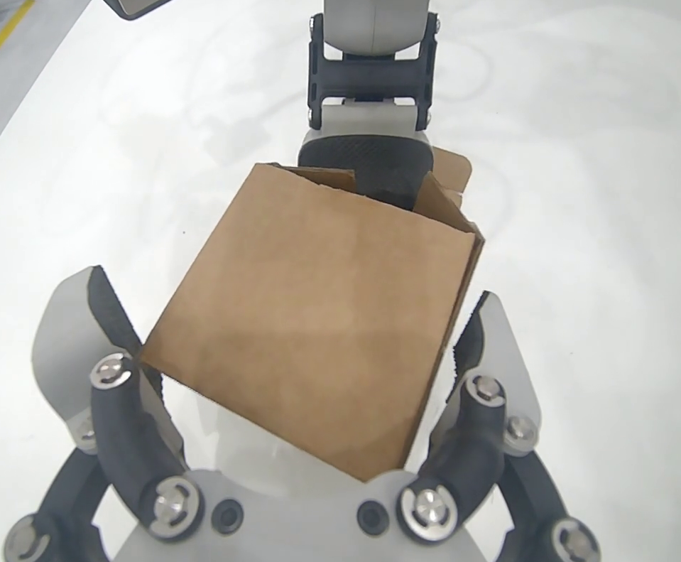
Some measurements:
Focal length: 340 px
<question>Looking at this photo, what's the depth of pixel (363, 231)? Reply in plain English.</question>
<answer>11.4 centimeters.</answer>
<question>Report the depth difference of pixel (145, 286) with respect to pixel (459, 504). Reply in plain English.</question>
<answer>12.4 centimeters behind.</answer>
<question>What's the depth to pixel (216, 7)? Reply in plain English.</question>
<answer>It's 29.5 centimeters away.</answer>
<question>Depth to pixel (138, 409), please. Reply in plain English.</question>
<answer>Maybe 7.0 centimeters.</answer>
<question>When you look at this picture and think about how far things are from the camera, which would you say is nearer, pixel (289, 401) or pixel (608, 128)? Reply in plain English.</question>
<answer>It's pixel (289, 401).</answer>
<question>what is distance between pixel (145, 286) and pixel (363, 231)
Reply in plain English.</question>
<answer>Best guess: 14.4 centimeters.</answer>
